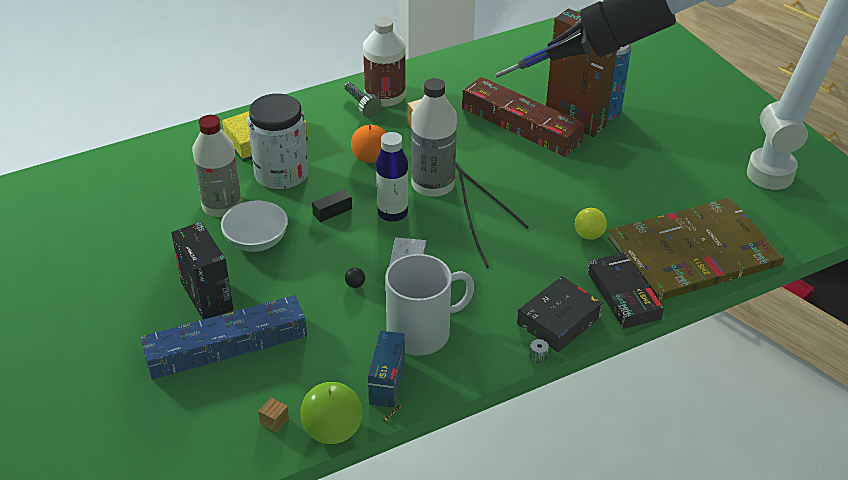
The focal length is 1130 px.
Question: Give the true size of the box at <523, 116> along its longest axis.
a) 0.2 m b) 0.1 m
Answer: a

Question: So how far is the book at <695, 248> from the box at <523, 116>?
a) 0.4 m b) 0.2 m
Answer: a

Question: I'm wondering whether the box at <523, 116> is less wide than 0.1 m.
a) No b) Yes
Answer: b

